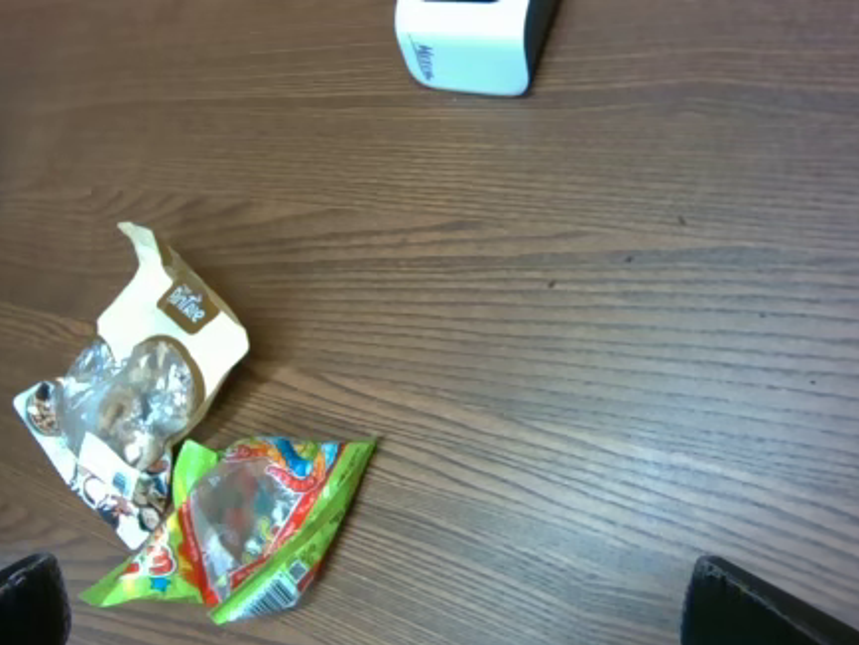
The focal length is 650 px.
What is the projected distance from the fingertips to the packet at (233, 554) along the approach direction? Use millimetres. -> 225 millimetres
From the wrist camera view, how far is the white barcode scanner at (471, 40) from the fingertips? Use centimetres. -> 38.5 centimetres
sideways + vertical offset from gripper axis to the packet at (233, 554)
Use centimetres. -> 8.3 centimetres left / 19.6 centimetres down
